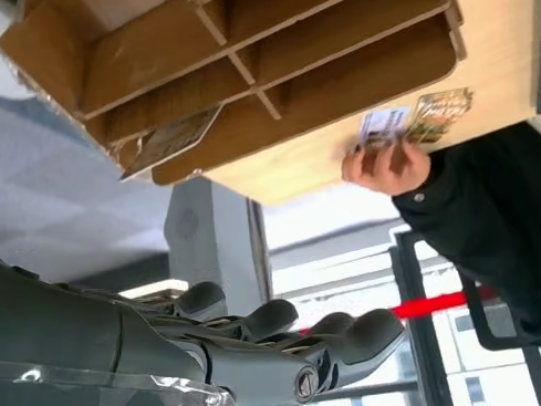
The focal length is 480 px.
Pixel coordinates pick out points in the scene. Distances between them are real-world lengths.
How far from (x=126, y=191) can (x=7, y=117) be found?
0.832 metres

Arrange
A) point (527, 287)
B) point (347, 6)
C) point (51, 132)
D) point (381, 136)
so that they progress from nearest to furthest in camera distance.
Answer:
point (347, 6)
point (381, 136)
point (527, 287)
point (51, 132)

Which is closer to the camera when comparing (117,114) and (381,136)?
(117,114)

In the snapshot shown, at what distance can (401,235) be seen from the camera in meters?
3.987

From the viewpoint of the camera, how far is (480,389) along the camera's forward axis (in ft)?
11.453

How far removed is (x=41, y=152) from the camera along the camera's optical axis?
2.046 m

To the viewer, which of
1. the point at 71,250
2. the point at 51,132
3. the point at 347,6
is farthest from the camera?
the point at 71,250

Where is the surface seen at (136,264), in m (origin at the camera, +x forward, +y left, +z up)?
(3.828, 1.074, -0.499)

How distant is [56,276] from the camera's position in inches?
152.67

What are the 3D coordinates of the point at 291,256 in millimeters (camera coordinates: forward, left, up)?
(4219, -188, -471)

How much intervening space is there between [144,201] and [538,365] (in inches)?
115.82

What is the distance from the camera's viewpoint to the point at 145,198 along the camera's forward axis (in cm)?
266.7

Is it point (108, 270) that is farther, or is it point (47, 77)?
point (108, 270)

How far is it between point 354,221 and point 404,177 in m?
3.227

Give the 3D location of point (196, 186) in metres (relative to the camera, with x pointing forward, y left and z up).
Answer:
(1.570, 0.243, 0.054)

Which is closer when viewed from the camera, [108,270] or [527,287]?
[527,287]

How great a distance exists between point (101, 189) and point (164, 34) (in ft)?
7.762

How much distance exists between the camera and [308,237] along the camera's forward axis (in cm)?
401.3

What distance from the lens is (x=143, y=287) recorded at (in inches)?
146.94

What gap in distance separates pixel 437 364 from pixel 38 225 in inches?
116.82

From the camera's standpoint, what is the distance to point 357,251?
399.3 cm

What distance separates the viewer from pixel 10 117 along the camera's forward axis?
5.885ft

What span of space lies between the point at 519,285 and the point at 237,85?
74.1cm
